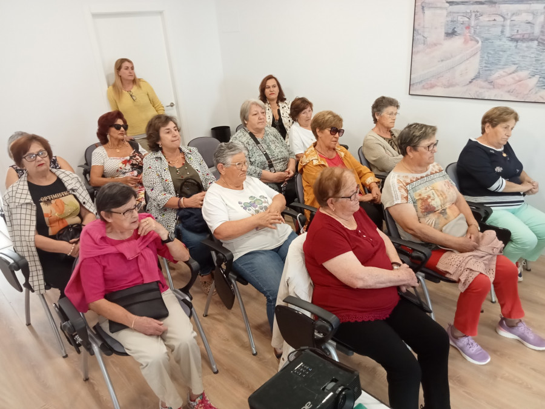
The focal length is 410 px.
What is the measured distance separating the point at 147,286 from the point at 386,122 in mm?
2415

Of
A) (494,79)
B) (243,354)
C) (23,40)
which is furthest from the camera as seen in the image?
(23,40)

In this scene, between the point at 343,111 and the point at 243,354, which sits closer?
the point at 243,354

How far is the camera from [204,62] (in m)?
5.29

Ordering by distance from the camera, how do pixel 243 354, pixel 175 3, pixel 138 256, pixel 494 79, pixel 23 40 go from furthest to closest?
pixel 175 3 > pixel 23 40 > pixel 494 79 > pixel 243 354 > pixel 138 256

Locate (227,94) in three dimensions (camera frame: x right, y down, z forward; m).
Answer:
(-0.62, -1.50, 5.56)

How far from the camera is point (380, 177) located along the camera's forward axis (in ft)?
11.3

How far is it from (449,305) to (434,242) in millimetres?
651

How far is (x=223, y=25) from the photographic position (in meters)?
5.23

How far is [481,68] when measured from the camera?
10.7 ft

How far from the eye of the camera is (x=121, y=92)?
444cm

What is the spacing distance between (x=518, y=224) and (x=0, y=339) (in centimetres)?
363

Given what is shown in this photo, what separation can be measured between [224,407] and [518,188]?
2.45m

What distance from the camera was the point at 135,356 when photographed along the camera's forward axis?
75.1 inches

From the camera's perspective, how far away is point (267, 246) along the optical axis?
257 cm

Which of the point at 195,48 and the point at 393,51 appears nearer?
the point at 393,51

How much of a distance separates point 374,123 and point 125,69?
2.69 m

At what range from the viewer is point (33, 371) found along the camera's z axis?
8.25ft

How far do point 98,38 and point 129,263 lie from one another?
3.33 metres

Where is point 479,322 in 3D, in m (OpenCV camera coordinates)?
(1.33, 0.76, 2.62)

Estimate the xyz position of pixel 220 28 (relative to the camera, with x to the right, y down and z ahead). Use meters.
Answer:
(-0.68, -2.28, 5.28)

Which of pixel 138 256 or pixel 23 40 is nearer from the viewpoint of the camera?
pixel 138 256

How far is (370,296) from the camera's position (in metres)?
1.91
